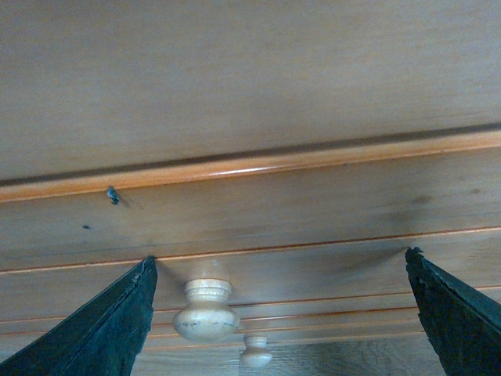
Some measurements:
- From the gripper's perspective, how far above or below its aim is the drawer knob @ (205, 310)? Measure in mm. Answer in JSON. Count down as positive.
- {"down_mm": 18}
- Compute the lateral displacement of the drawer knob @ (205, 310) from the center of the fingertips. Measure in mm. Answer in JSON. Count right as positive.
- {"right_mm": -23}
